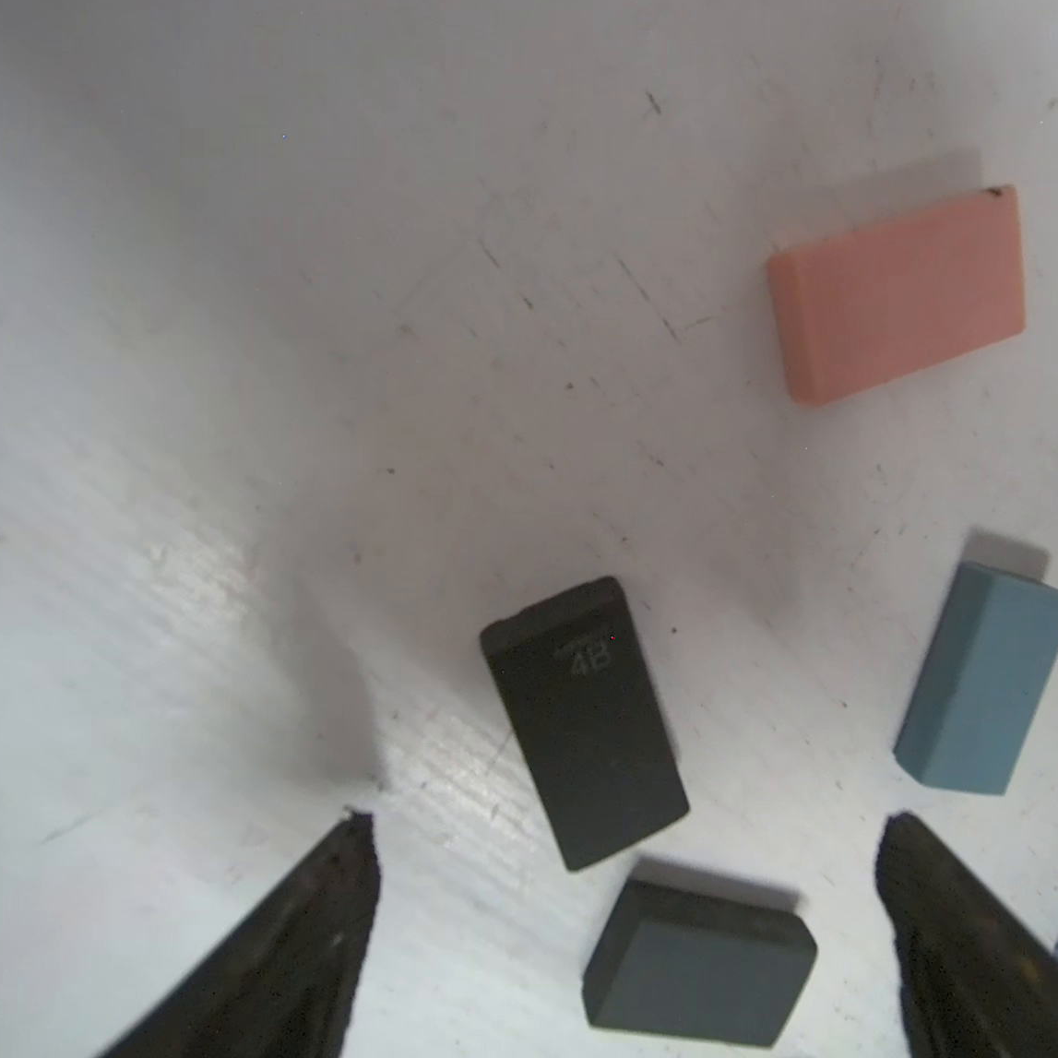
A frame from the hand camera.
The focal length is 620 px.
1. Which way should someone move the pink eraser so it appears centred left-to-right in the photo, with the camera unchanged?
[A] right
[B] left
[B]
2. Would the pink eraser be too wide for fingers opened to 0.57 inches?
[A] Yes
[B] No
[A]
